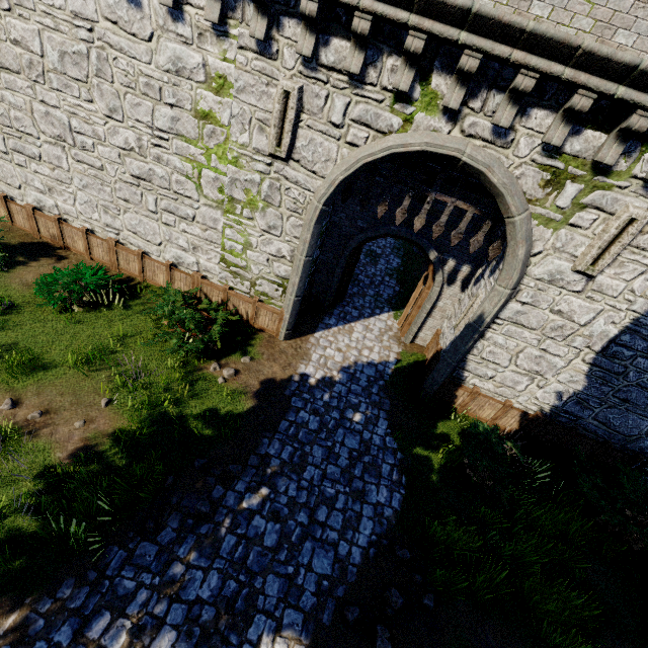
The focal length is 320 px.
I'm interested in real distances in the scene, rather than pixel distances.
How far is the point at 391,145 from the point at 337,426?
6.80 meters

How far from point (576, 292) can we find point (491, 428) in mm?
3973

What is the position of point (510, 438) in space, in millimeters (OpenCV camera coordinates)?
(5779, 3555, 10023)

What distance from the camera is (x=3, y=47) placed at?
8031 millimetres

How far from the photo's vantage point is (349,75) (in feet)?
21.1

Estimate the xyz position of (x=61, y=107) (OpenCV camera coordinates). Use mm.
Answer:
(-6893, -5671, 8500)

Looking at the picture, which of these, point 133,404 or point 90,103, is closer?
point 133,404

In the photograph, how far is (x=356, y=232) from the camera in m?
10.7

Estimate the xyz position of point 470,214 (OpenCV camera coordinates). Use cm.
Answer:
(350, -263, 775)

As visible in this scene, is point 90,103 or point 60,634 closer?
point 60,634

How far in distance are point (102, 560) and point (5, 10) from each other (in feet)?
39.5

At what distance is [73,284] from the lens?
29.0 ft

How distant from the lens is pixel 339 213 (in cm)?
1054

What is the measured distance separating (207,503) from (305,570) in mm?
2236

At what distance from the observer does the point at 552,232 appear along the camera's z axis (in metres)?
6.96

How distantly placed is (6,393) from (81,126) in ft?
22.9

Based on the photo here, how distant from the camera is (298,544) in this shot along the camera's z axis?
6.34 meters

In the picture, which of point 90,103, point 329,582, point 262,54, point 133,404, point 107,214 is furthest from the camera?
point 107,214

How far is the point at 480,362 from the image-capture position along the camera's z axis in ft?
30.3

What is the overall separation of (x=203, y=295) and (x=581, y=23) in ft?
33.8

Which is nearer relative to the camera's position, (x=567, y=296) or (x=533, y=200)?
(x=533, y=200)

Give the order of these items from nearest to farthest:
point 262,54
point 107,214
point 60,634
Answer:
point 60,634
point 262,54
point 107,214

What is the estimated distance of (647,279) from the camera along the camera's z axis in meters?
6.97
